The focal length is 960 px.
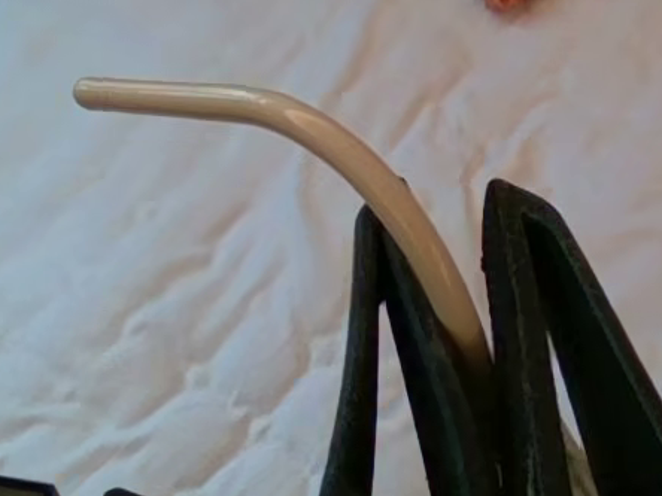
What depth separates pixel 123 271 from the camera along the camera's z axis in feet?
2.335

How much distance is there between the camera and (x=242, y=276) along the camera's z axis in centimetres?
68.6

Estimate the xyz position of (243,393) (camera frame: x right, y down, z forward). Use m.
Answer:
(-0.057, 0.097, 0.636)

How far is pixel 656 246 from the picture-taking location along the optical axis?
613 mm

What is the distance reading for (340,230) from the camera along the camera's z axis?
0.693 m

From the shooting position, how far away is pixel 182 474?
0.613 meters

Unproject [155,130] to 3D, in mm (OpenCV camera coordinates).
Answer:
(-143, -96, 796)

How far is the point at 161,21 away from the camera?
2.793ft

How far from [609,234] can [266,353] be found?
0.797ft

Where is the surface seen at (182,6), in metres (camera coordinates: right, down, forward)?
(-0.130, -0.212, 0.854)

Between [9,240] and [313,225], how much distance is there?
0.796ft

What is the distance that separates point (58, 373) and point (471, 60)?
38.3 centimetres

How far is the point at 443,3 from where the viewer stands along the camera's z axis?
0.776 meters

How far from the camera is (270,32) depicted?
0.810m

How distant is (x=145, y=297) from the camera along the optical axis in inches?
27.38

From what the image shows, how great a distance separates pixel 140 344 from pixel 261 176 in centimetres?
15.5
